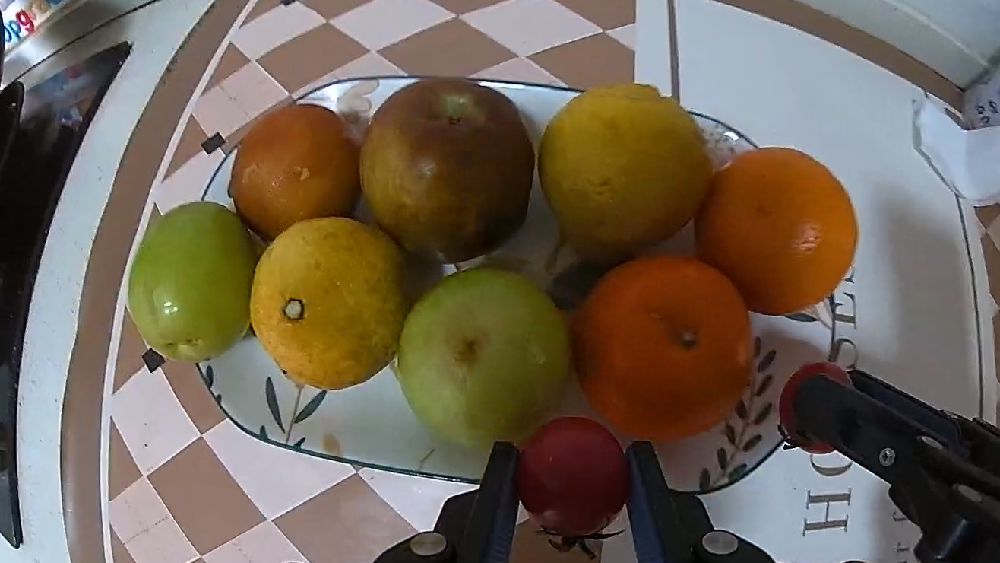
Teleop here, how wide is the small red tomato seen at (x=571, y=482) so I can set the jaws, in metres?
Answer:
about 0.03 m
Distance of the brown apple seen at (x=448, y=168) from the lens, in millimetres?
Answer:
about 135 mm
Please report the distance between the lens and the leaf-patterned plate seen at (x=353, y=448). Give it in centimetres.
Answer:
about 15 cm
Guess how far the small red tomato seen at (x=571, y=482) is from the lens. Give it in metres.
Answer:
about 0.11 m
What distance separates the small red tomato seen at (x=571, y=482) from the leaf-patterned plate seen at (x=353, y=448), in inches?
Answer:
about 3 in
